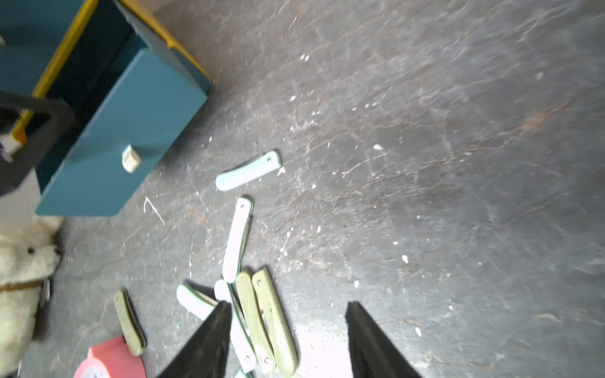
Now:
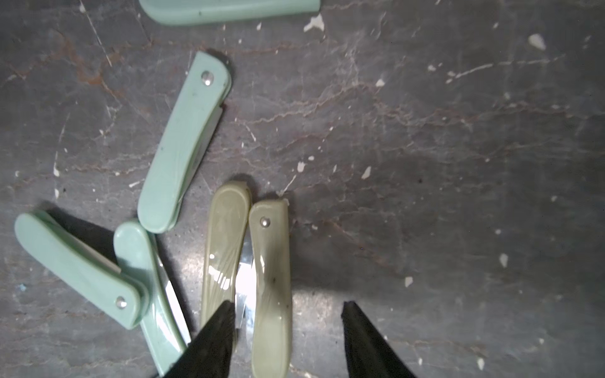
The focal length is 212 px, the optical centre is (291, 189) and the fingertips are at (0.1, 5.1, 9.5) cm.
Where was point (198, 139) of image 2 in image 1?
[243, 233]
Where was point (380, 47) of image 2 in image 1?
[309, 171]
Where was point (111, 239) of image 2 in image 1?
[213, 291]
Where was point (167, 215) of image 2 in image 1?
[234, 274]
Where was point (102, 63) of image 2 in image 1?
[205, 212]
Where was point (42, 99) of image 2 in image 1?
[184, 233]
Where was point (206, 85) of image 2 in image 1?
[243, 210]
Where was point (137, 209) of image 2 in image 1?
[222, 273]
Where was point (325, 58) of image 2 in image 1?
[288, 183]
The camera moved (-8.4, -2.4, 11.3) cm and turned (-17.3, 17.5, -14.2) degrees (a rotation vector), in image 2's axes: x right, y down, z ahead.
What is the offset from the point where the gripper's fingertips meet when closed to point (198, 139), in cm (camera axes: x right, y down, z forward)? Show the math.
Same point in image 1: (243, 233)
Lens distortion: small
With the camera's turn undone = (243, 233) rotated by (17.3, -17.5, 14.2) degrees = (166, 146)
Disparity in x = 166 - 198 = -32 px
Pixels from centre = 166 - 291 = -125 px
Depth = (focal length × move right - pixels from centre × move ahead) / disparity = (212 × (-8.4) - (-125) × 11.3) / (-32) = (-1780.8 - (-1412.5)) / (-32) = -368.3 / (-32) = 11.5 cm
Right of the camera = (x - centre x) × depth / focal length = (198 - 291) × 11.5 / 212 = -5.0 cm
Down from the camera = (y - centre y) × depth / focal length = (139 - 189) × 11.5 / 212 = -2.7 cm
From the fingertips = (right, down, depth) - fingertips = (-5.0, -2.7, 11.5) - (0.1, 5.1, 9.5) = (-5.1, -7.8, 2.0) cm
Would the fingertips close on that exact spot? no
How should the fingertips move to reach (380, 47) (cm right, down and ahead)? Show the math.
Same point in image 1: (309, 171)
Lens distortion: small
With the camera's turn undone = (309, 171) rotated by (17.3, -17.5, 14.2) degrees = (255, 99)
Disparity in x = 255 - 380 = -125 px
Pixels from centre = 255 - 291 = -36 px
Depth = (focal length × move right - pixels from centre × move ahead) / disparity = (212 × (-8.4) - (-36) × 11.3) / (-125) = (-1780.8 - (-406.8)) / (-125) = -1374 / (-125) = 11.0 cm
Right of the camera ≈ 4.6 cm
Down from the camera ≈ -6.9 cm
From the fingertips = (right, down, depth) - fingertips = (4.6, -6.9, 11.0) - (0.1, 5.1, 9.5) = (4.5, -12.0, 1.5) cm
Would the fingertips close on that exact spot? no
